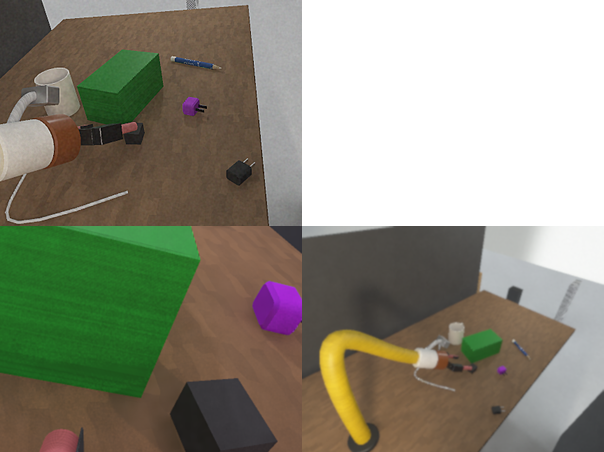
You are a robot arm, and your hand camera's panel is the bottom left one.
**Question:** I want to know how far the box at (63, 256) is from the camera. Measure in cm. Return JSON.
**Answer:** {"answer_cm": 12.4}

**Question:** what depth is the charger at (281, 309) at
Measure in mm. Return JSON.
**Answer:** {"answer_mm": 240}

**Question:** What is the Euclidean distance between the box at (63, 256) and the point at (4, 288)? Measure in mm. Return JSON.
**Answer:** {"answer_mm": 28}

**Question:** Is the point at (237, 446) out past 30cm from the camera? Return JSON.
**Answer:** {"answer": false}

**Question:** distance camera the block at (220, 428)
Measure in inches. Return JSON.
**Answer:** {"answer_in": 5.9}

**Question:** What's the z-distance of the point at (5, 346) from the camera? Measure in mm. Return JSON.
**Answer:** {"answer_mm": 153}

